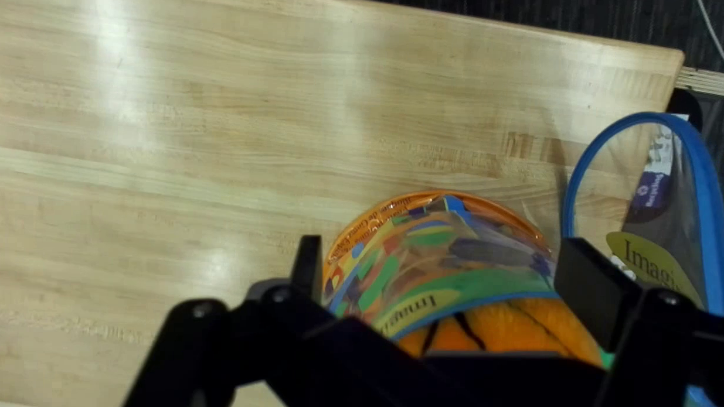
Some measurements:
Q1. Guess how far the spot at pixel (597,281) is from the lens.
A1. Approx. 0.133 m.

Q2. Of the two, the spot at pixel (498,215) and the spot at pixel (528,342), which is closest to the camera?
A2. The spot at pixel (528,342).

Q3. As seen in the photo, which lies farther from the camera: the spot at pixel (542,188) or the spot at pixel (154,317)?
A3. The spot at pixel (154,317).

